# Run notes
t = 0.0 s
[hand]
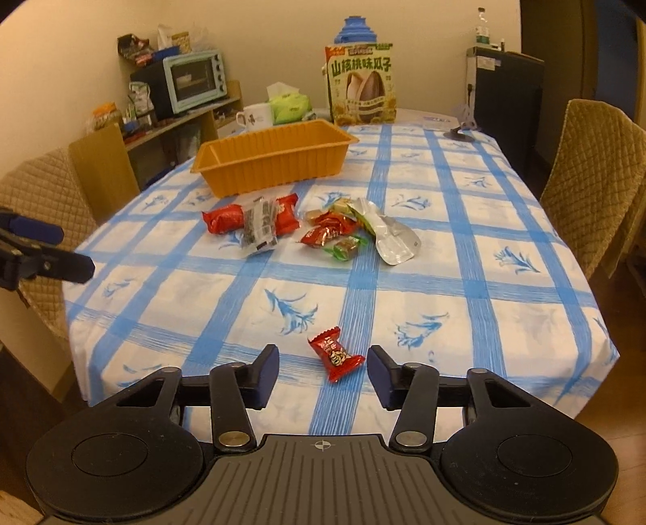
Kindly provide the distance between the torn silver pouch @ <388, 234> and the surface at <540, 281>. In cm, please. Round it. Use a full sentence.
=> The distance of the torn silver pouch @ <388, 234> from the surface at <540, 281> is about 19 cm.
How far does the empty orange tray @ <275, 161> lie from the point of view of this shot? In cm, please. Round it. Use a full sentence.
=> In camera coordinates, the empty orange tray @ <275, 161> has a depth of 44 cm.
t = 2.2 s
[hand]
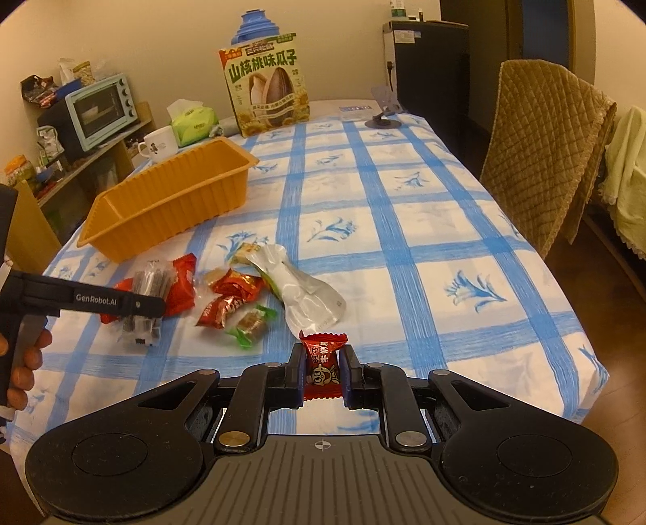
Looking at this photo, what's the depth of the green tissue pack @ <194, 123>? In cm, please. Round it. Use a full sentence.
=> The distance between the camera and the green tissue pack @ <194, 123> comes out to 73 cm.
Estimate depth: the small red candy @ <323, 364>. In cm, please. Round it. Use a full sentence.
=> The distance from the camera to the small red candy @ <323, 364> is 13 cm.
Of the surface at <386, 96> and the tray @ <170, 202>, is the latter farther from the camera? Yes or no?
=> no
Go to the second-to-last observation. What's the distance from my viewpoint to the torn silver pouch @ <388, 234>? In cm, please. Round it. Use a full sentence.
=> The torn silver pouch @ <388, 234> appears at a camera distance of 32 cm.
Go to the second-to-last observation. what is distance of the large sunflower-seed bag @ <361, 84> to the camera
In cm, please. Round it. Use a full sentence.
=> The large sunflower-seed bag @ <361, 84> appears at a camera distance of 70 cm.
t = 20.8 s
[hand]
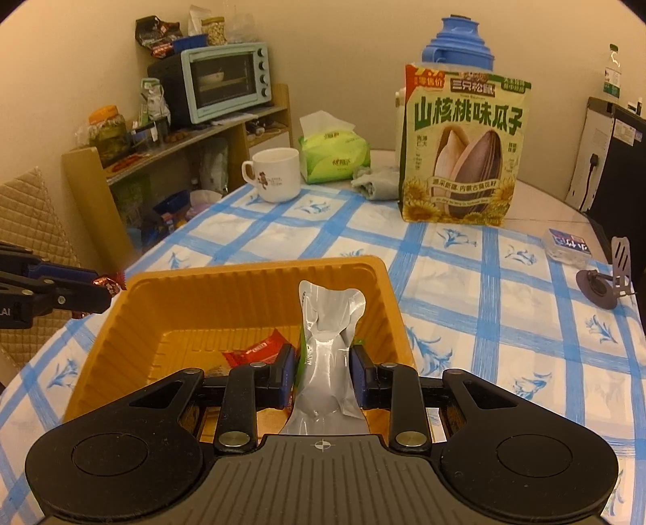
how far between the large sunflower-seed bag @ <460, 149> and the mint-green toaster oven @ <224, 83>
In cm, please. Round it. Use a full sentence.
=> The large sunflower-seed bag @ <460, 149> and the mint-green toaster oven @ <224, 83> are 101 cm apart.
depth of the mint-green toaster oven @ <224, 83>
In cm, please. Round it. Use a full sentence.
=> The z-distance from the camera to the mint-green toaster oven @ <224, 83> is 96 cm.
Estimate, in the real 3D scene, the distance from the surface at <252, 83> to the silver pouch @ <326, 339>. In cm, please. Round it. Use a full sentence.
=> The straight-line distance between the surface at <252, 83> and the silver pouch @ <326, 339> is 130 cm.
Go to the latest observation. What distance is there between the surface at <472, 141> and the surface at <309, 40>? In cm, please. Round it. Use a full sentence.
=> Going straight from the surface at <472, 141> to the surface at <309, 40> covers 102 cm.
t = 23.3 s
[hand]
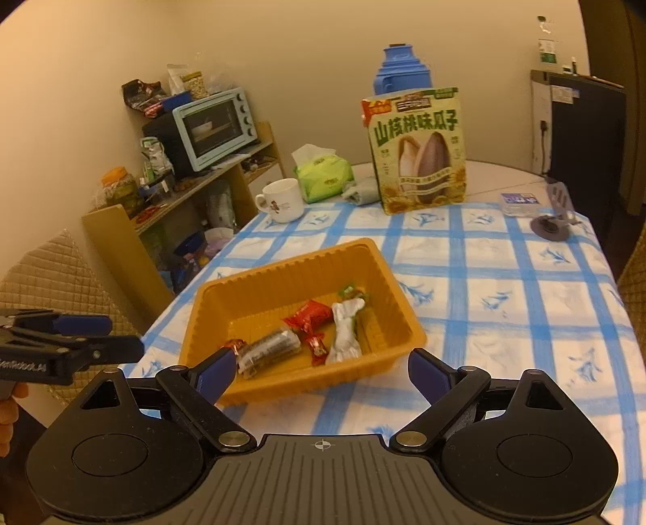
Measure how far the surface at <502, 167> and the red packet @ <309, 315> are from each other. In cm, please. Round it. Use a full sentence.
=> From the surface at <502, 167> to the red packet @ <309, 315> it is 71 cm.
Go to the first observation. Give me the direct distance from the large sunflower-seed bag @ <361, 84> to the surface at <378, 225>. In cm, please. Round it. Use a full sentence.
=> The distance of the large sunflower-seed bag @ <361, 84> from the surface at <378, 225> is about 60 cm.
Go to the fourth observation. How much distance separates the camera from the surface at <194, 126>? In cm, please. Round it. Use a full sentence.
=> The surface at <194, 126> has a depth from the camera of 105 cm.
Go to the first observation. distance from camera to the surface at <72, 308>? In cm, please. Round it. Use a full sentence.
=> Relative to the camera, the surface at <72, 308> sits at a depth of 30 cm.
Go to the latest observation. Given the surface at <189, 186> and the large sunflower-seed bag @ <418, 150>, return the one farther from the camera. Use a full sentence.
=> Seen from the camera, of the surface at <189, 186> and the large sunflower-seed bag @ <418, 150> the further one is the surface at <189, 186>.
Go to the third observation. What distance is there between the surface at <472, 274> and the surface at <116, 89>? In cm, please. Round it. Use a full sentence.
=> Taking depth into account, the surface at <472, 274> and the surface at <116, 89> are 131 cm apart.
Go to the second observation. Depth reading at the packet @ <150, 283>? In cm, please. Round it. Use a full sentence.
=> Seen from the camera, the packet @ <150, 283> lies at a depth of 27 cm.
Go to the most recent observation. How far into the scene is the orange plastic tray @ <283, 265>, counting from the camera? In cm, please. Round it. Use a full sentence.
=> The camera is separated from the orange plastic tray @ <283, 265> by 43 cm.
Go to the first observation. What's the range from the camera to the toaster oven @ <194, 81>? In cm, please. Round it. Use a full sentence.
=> The picture puts the toaster oven @ <194, 81> at a depth of 120 cm.
